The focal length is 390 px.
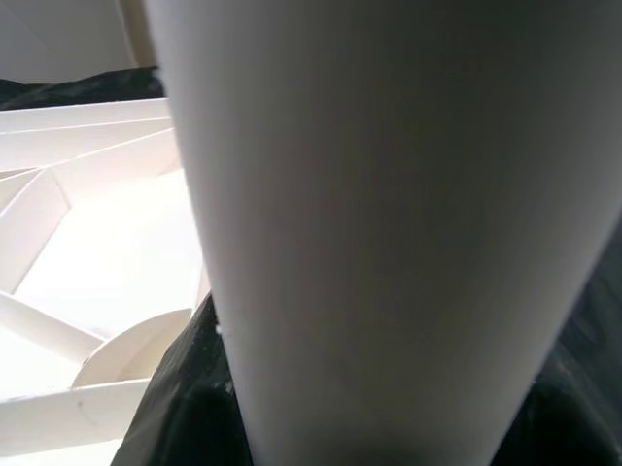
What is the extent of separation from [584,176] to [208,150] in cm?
4.8

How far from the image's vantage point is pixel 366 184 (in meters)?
0.05

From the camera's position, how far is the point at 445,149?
44 millimetres

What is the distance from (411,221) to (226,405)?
4.0 cm

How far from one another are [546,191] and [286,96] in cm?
3.3

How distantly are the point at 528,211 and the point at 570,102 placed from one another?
1.3 centimetres

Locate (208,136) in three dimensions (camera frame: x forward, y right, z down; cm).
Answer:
(5.2, -1.3, -1.2)

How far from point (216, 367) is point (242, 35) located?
47mm

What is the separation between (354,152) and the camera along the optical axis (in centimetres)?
4.5

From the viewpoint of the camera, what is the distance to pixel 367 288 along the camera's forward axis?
0.174 feet

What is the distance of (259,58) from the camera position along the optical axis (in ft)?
0.14

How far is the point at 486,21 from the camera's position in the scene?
39 mm

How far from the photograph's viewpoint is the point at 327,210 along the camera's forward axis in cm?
4.9

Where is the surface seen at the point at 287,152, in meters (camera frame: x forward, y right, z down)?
(0.047, -0.003, -0.009)

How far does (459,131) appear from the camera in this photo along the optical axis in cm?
4.3

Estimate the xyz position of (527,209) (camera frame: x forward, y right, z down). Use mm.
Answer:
(48, 27, -2)

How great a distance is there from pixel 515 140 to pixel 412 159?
0.038ft

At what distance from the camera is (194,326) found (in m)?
0.07
